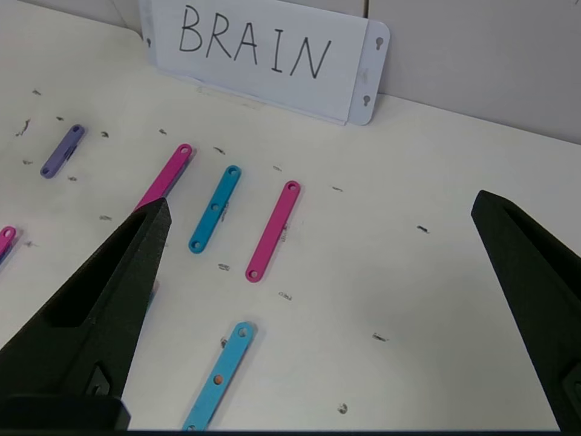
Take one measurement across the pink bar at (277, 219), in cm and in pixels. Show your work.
Real size ≈ 13.0 cm
Opposite edges: (251, 281), (294, 181)
Size in the image = √((294 - 251)² + (281 - 181)²) = 109 px
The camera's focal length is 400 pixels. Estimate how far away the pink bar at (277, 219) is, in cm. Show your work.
Depth = focal length · real size / size in the image = 400 · 13.0 / 109 = 47.7 cm
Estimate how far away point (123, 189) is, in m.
0.502
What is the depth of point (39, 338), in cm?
8.0
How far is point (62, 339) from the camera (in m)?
0.080
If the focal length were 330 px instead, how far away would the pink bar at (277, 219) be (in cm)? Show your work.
Depth = focal length · real size / size in the image = 330 · 13.0 / 109 = 39.4 cm
